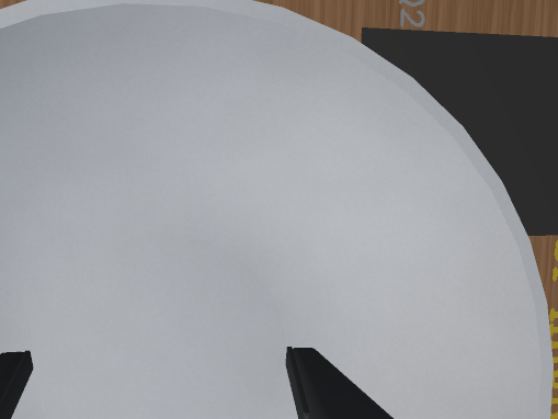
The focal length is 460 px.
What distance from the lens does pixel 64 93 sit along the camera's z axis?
92 mm

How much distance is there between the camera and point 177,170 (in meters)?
0.115

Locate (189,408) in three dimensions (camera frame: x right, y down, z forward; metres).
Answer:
(-0.025, 0.055, 0.125)

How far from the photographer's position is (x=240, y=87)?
102 millimetres

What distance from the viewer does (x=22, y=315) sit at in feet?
0.359

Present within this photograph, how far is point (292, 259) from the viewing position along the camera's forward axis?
12.9cm

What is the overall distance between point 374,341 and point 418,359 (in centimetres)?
1.2

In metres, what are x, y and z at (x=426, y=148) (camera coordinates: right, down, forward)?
(0.031, -0.013, 0.105)

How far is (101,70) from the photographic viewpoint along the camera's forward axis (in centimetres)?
9.1

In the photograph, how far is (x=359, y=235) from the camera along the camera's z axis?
125 mm

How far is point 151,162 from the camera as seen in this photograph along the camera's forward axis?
0.366ft
